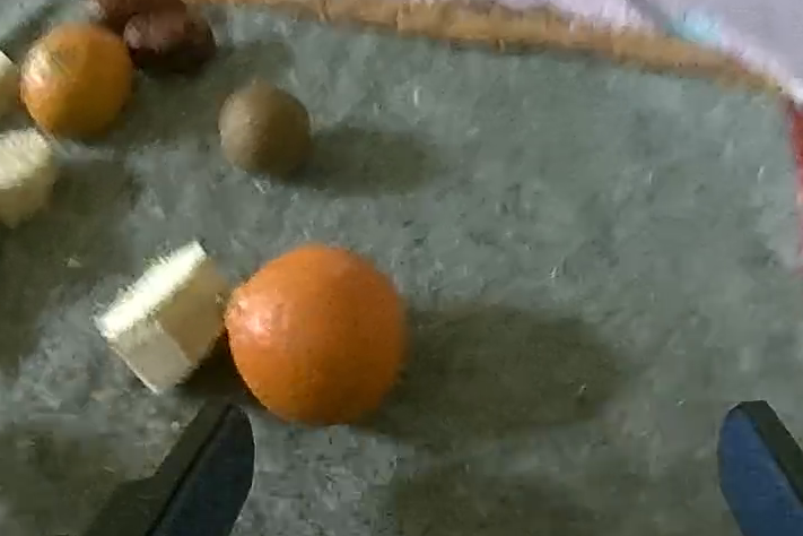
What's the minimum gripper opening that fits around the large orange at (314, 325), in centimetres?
3.3 cm.

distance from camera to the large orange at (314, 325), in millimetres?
118 mm.

